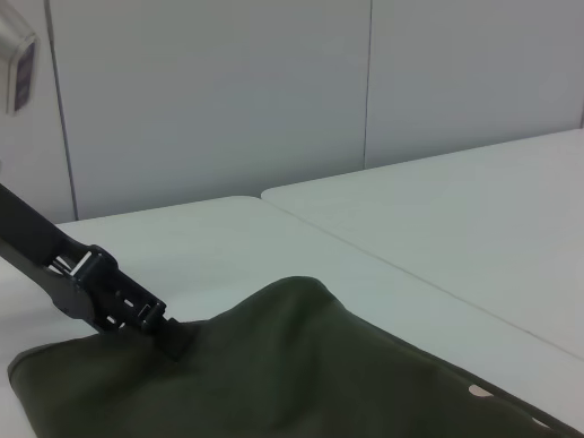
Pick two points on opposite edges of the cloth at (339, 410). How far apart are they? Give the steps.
True span: about 29.9 cm
Edges: (25, 410), (537, 410)
Span in the image = 537 - 25 = 512 px
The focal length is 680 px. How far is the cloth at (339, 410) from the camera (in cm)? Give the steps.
Distance from the camera = focal length * true span / span in the image = 680 * 29.9 / 512 = 39.7 cm
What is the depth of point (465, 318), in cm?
51.2
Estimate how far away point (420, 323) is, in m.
0.508
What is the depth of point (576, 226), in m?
0.686
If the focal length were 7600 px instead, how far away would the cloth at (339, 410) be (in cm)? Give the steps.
Distance from the camera = focal length * true span / span in the image = 7600 * 29.9 / 512 = 443.8 cm
